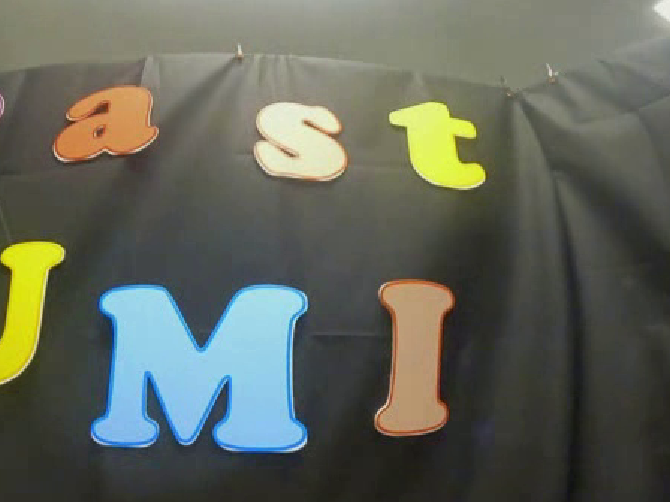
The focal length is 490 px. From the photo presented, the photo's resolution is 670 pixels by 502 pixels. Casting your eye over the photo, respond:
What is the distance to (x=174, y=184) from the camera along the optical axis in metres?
0.59

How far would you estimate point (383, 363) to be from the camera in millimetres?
546

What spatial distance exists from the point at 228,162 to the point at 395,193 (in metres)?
0.22

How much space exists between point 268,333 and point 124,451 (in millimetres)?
217

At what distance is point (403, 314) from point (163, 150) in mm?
380

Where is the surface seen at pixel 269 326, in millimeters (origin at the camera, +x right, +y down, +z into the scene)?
(-71, 95, 529)

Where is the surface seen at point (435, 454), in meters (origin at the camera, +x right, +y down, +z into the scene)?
(0.129, 0.261, 0.521)

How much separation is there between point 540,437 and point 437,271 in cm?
26.8

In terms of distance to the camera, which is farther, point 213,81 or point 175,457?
point 213,81

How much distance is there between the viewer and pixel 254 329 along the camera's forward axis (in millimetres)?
525

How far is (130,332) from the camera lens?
0.49m

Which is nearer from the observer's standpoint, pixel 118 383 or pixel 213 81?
pixel 118 383

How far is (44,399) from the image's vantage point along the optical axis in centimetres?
44.2

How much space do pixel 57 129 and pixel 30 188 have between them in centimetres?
11.4

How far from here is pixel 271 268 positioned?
1.851ft

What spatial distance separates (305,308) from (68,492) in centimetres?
35.8

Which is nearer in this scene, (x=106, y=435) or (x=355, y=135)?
(x=106, y=435)

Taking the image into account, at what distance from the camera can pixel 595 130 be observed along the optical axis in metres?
0.66

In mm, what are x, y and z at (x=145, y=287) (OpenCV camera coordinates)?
(-207, 41, 513)

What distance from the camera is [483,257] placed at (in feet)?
2.07

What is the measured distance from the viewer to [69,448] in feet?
1.40
